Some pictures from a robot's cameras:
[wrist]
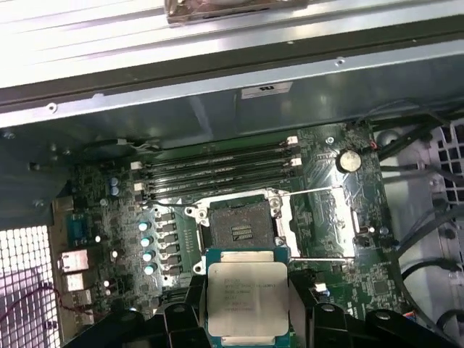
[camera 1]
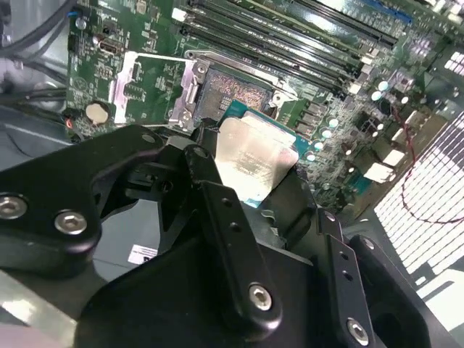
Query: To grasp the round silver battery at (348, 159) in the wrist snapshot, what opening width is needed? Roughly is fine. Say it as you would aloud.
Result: Twenty-four millimetres.
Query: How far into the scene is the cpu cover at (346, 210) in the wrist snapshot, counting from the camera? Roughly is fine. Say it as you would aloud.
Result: Two hundred seventy-six millimetres.
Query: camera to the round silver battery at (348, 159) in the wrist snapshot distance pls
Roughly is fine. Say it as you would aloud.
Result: Two hundred seventy-four millimetres.
